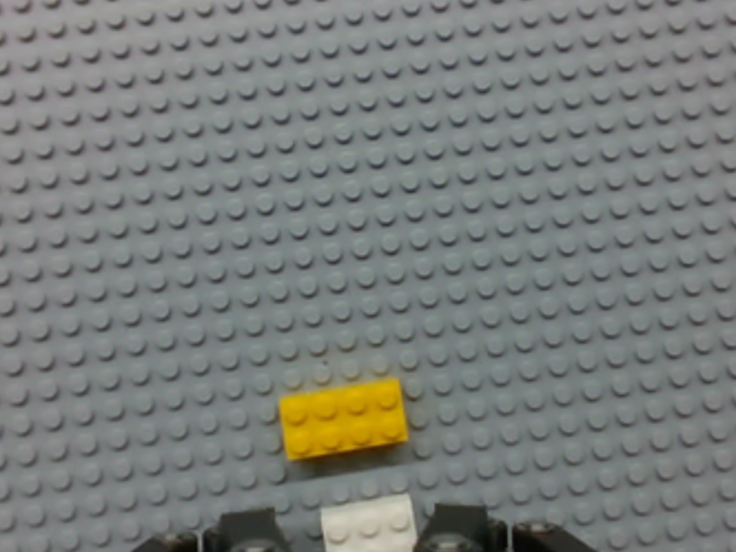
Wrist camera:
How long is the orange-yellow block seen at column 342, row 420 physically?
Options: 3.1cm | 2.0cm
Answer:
3.1cm
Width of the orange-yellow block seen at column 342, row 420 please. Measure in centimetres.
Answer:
1.6cm
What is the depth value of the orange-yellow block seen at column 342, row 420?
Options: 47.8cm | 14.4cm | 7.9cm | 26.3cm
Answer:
26.3cm
